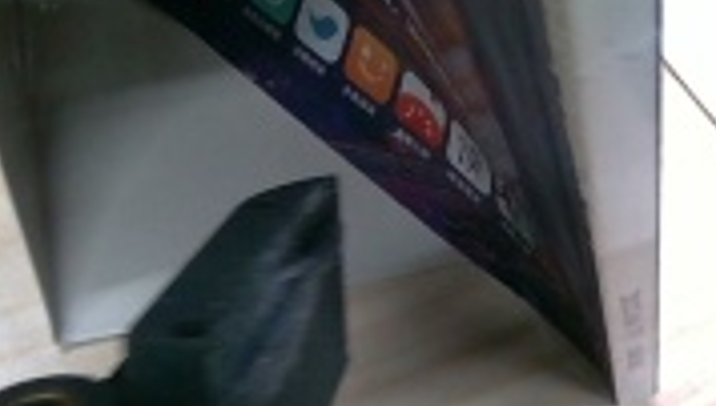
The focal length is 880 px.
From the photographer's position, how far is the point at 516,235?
6.36 inches

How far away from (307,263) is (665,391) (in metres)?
0.102

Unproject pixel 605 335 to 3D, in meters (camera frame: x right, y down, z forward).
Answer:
(0.039, 0.021, 0.133)

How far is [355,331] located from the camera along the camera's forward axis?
16.7 centimetres

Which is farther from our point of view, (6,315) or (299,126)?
(299,126)

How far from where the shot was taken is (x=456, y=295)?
17.3cm

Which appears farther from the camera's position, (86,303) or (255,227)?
(86,303)

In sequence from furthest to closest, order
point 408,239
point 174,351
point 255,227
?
point 408,239, point 255,227, point 174,351

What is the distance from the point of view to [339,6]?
170mm

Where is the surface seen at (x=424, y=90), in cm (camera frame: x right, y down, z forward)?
(1.3, -2.1, 16.5)

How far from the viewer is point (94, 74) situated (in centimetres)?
20.1

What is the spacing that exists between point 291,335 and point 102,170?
0.112 m

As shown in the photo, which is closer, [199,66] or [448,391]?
[448,391]

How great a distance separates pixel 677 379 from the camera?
0.164 metres

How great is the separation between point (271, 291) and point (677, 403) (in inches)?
4.32

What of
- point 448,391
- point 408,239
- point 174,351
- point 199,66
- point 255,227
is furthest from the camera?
point 199,66

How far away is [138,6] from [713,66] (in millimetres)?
143

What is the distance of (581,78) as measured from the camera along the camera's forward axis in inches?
3.16

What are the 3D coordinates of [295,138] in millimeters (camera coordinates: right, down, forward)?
(-12, -14, 194)

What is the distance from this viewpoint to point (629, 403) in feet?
0.523

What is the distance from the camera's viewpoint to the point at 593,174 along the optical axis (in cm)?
9.3

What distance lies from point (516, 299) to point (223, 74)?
0.084m
